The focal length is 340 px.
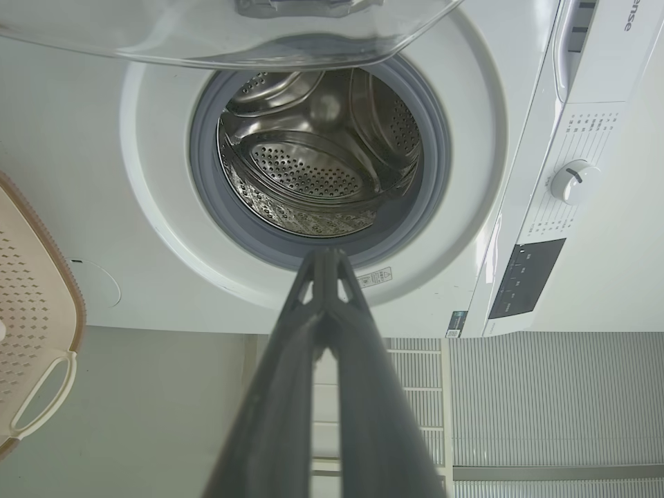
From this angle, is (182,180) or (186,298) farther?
(186,298)

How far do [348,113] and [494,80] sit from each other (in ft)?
1.47

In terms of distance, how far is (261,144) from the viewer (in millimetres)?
832

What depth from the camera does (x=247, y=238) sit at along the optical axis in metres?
0.53

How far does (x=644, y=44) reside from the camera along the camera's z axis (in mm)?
350

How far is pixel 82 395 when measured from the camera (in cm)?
68.3

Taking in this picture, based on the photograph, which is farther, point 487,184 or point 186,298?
point 186,298

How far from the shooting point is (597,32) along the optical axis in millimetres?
340

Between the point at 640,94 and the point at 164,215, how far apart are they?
2.126ft

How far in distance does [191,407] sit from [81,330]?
82.8 cm

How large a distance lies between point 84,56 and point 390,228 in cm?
44.1

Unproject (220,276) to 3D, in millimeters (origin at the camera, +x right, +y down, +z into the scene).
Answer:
(-186, 45, 566)

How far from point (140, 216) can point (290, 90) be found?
1.466ft

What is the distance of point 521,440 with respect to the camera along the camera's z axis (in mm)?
1684

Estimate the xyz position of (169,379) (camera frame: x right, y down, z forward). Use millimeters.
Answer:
(-491, 393, 1027)

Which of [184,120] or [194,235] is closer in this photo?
[184,120]

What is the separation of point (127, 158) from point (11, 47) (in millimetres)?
171

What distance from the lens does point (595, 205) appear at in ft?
1.57

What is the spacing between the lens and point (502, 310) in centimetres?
57.8

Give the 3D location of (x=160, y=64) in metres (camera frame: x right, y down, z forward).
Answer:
(-0.201, -0.217, 0.387)

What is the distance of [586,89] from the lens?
1.232ft
